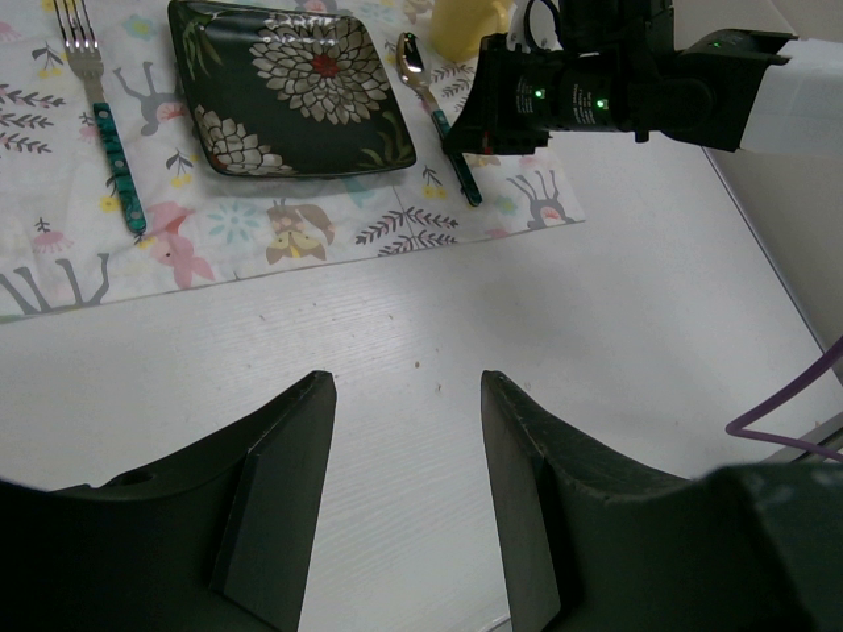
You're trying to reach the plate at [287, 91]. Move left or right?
left
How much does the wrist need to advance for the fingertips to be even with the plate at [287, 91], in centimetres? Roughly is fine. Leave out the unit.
39
